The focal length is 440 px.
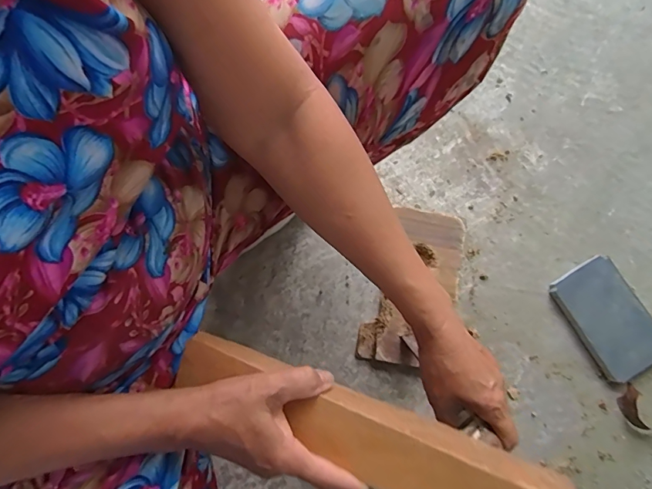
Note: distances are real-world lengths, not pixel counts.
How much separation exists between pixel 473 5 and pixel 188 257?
27.3 cm

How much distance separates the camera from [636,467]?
546 mm

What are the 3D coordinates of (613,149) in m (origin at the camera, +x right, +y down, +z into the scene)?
(0.444, -0.147, 0.655)

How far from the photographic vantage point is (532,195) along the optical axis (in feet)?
2.114

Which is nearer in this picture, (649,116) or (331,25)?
(331,25)

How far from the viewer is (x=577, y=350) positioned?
0.586 metres

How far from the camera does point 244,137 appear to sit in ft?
1.054

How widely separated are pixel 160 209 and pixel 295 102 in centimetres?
12.0

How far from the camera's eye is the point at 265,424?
0.319m

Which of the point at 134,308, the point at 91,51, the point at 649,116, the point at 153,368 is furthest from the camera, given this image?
the point at 649,116

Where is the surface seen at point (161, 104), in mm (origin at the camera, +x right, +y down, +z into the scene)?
(-93, -79, 252)

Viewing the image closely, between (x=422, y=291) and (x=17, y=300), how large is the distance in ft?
0.873

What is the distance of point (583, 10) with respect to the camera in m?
0.705

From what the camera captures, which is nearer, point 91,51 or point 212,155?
point 91,51

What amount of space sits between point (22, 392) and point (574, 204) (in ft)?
2.248

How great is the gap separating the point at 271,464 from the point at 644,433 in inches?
20.58

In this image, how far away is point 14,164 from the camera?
202mm

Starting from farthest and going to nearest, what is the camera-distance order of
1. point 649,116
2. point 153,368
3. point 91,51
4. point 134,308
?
point 649,116, point 153,368, point 134,308, point 91,51

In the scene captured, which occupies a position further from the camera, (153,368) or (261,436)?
(153,368)

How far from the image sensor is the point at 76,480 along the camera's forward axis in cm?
33.0

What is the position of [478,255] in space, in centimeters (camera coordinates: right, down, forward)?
(22.3, 1.6, 62.8)

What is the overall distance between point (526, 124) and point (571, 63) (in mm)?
138

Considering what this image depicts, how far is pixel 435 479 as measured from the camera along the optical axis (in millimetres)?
314
